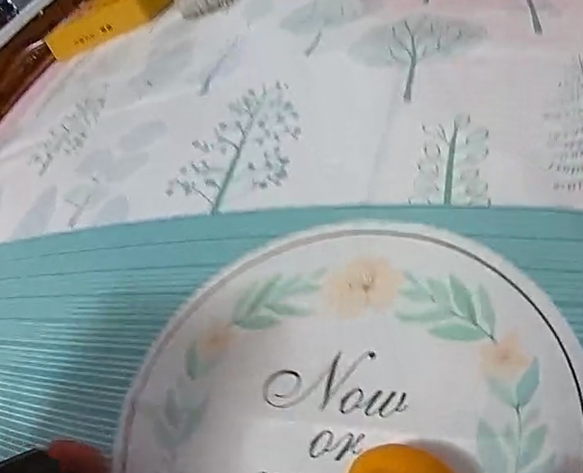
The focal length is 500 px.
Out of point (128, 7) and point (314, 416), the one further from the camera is point (128, 7).
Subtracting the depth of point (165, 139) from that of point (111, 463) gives -0.16 metres.
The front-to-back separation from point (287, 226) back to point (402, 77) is 0.06 metres.
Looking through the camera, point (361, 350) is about 0.19 metres away.
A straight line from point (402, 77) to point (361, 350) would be 0.20 metres long.
